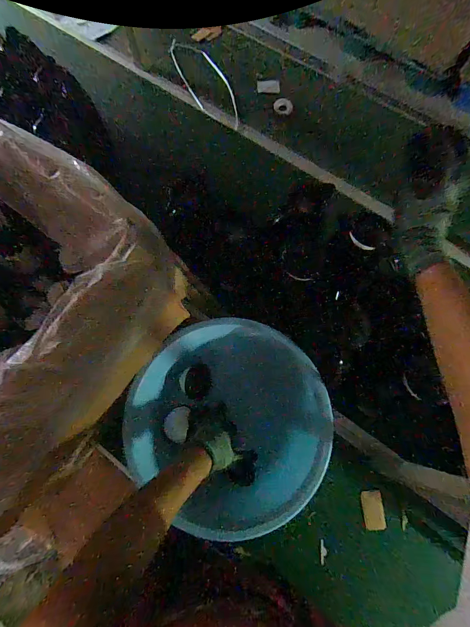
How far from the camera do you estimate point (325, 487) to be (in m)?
0.672

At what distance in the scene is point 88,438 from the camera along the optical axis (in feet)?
1.640

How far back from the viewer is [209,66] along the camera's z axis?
99.3 centimetres

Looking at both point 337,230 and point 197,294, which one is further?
point 197,294

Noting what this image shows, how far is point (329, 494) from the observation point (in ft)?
2.184

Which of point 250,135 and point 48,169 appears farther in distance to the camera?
point 250,135

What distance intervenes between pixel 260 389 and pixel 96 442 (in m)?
0.314

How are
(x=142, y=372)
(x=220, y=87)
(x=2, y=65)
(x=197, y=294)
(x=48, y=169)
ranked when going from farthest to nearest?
(x=220, y=87), (x=2, y=65), (x=197, y=294), (x=142, y=372), (x=48, y=169)

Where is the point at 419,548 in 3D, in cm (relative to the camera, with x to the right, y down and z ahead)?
(34.8, 44.3, 57.8)

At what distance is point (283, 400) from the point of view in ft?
2.011

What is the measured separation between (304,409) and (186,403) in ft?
0.781

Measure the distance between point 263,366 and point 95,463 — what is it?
0.347 meters

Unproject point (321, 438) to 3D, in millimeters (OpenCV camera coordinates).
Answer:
(159, 229, 561)

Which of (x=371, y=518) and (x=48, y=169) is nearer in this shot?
(x=48, y=169)

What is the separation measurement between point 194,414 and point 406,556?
0.485 meters

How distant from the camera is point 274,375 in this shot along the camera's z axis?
2.068ft

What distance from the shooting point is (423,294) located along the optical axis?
0.407m

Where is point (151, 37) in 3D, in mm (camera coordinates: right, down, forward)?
(-267, -883, 984)

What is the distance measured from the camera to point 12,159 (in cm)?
39.1

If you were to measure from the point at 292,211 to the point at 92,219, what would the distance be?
0.402 meters

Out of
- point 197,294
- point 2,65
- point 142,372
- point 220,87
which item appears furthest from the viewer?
point 220,87

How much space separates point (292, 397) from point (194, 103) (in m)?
0.945

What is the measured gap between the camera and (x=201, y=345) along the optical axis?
2.177 feet
